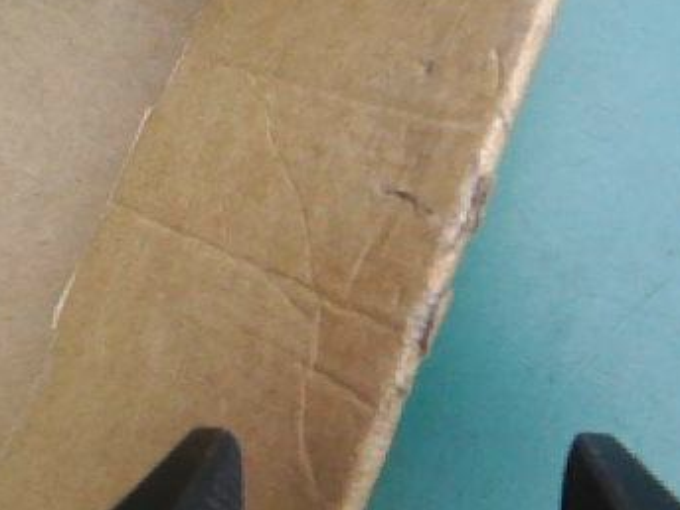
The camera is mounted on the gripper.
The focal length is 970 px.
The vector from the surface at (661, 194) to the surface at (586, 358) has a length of 4.9 cm.
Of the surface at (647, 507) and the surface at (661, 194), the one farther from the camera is the surface at (661, 194).
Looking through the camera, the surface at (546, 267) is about 26.1 cm away.
